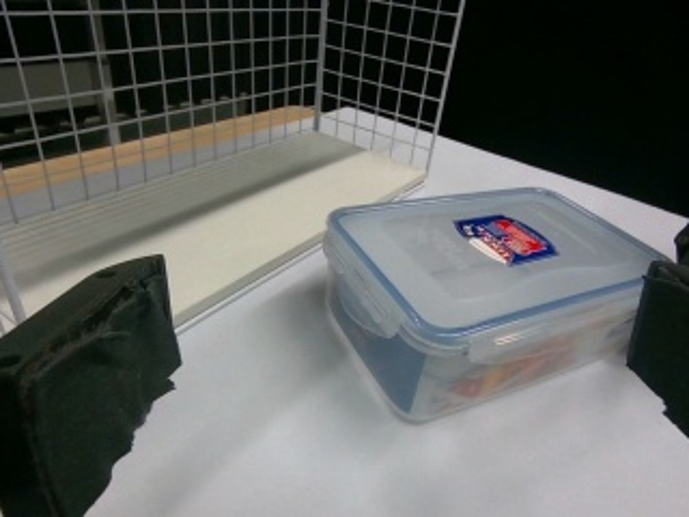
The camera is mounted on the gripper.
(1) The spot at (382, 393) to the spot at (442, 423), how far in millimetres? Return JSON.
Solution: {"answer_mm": 36}
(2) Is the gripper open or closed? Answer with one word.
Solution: Open
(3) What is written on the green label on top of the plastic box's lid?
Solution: The label is blue and red, not green.
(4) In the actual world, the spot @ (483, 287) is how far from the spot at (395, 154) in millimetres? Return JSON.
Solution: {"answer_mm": 352}
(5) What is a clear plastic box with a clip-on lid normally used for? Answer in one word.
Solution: Storage
